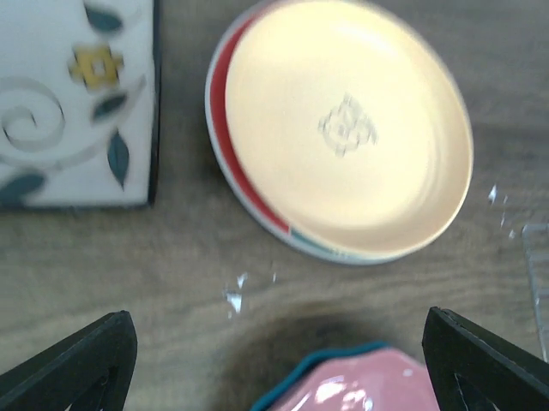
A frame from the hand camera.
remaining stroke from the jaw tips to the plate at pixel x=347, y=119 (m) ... 0.197
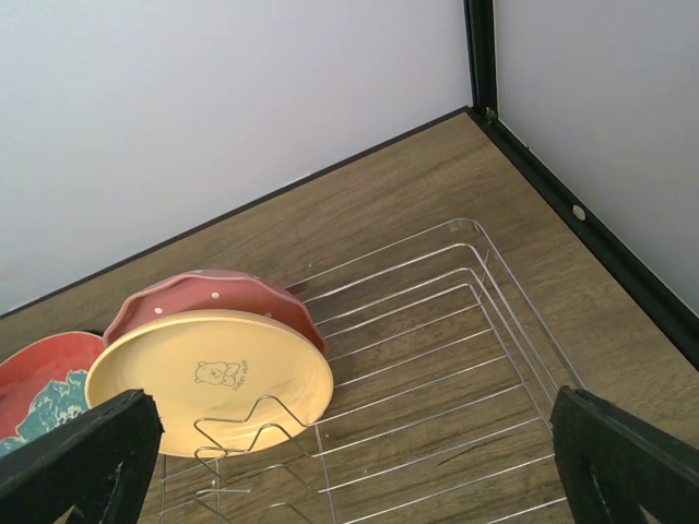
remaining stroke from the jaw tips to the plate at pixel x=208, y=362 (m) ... 0.220
